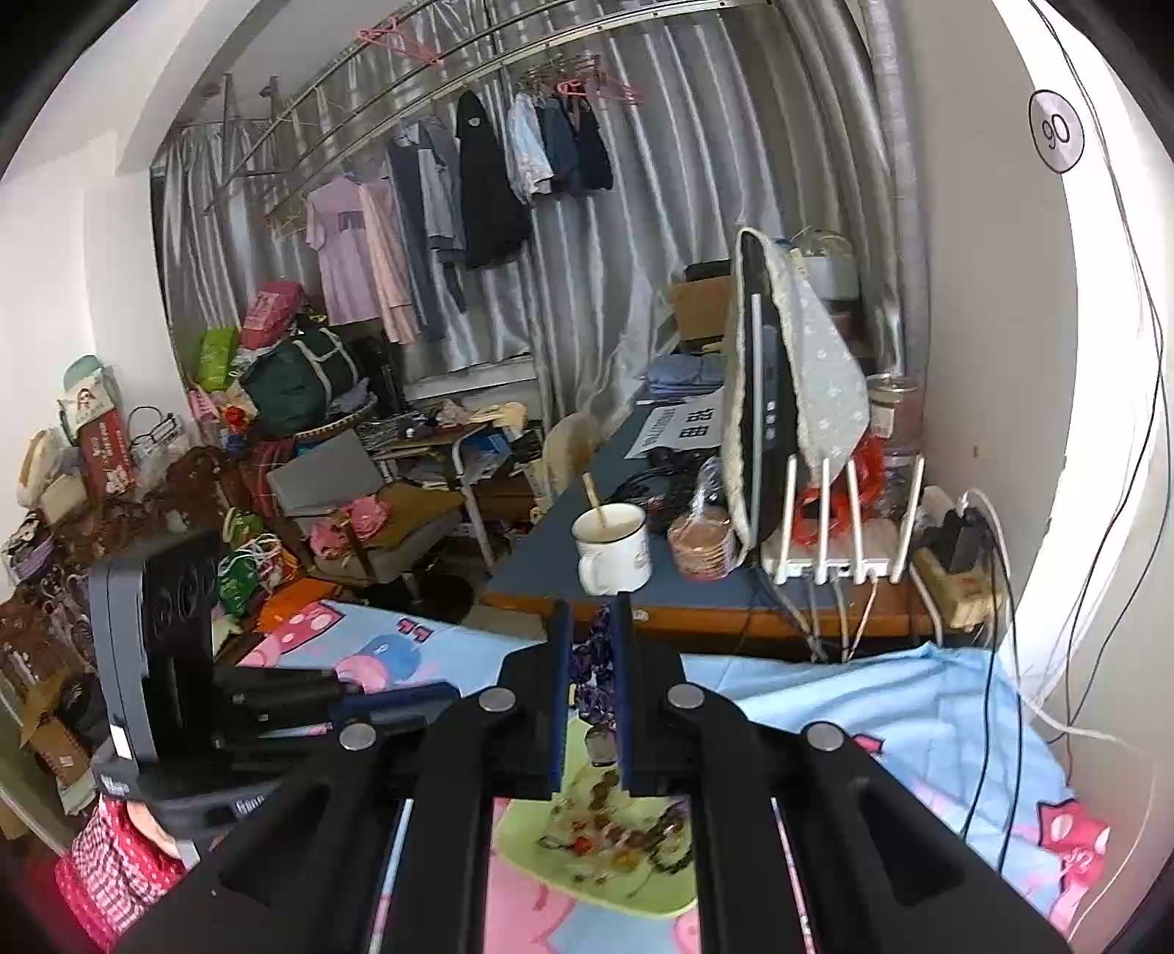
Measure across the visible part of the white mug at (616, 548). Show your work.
Physical size ≈ 8.5 cm
Edges: (579, 552), (648, 545)
Size in pixels = √((648 − 579)² + (552 − 545)²) = 69 px
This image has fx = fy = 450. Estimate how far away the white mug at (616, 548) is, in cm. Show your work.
Depth = focal length × physical size / size in pixels = 450 × 8.5 / 69 = 55.4 cm
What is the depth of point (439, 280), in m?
1.65
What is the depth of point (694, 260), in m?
1.50
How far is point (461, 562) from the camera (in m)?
2.04
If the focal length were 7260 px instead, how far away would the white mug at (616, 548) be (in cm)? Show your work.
Depth = focal length × physical size / size in pixels = 7260 × 8.5 / 69 = 894.3 cm
